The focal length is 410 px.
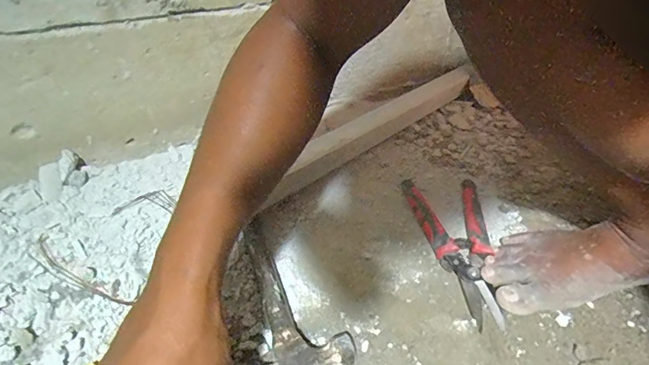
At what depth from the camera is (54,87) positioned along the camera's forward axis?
51.9cm

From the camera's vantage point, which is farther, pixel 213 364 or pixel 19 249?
pixel 19 249

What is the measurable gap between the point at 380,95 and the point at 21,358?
651 mm

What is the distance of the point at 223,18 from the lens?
1.857 feet

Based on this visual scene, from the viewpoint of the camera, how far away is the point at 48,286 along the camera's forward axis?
0.43m

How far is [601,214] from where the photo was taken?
1.677 ft

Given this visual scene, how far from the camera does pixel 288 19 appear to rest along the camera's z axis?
11.52 inches

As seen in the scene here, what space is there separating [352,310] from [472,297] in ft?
0.41

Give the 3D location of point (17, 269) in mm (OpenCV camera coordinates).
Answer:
(-336, 95, 449)

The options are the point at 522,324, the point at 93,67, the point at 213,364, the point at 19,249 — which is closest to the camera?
the point at 213,364

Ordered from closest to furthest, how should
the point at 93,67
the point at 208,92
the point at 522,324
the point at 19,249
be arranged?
the point at 522,324 < the point at 19,249 < the point at 93,67 < the point at 208,92

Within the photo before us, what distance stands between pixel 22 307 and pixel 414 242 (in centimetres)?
41.4

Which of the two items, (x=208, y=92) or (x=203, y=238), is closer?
(x=203, y=238)

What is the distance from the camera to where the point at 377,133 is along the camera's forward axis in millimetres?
618

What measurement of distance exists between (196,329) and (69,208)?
0.40 m

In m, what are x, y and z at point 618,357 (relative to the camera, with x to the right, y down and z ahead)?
(0.264, 0.157, 0.369)

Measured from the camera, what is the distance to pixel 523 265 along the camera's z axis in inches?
16.83

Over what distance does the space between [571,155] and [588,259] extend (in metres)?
0.27

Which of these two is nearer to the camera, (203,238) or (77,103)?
(203,238)

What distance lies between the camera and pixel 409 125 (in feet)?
2.25

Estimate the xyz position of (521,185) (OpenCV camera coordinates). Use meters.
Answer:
(0.279, 0.004, 0.579)

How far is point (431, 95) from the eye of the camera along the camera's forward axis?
70.0cm

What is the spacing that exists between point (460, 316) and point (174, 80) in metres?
0.47
